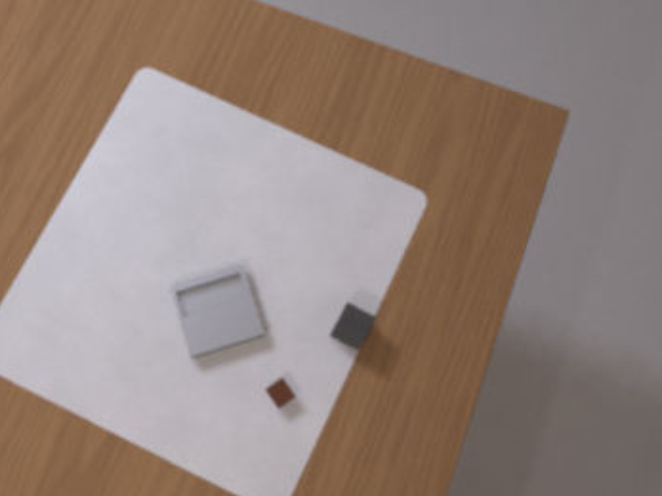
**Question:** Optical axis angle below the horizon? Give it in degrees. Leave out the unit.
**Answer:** 72

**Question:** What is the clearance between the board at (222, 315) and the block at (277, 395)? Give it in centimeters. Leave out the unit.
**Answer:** 6

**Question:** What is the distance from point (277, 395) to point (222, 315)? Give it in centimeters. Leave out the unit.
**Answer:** 12

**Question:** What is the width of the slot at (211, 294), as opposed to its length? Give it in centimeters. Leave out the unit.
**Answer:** 3

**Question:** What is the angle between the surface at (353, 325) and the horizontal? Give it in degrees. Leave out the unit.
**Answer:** 1

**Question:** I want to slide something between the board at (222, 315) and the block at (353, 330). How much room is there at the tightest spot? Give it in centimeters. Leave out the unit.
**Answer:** 8

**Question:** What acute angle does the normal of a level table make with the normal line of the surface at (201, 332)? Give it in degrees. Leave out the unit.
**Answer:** 0

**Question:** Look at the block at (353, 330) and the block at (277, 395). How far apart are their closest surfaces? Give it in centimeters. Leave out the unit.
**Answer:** 8

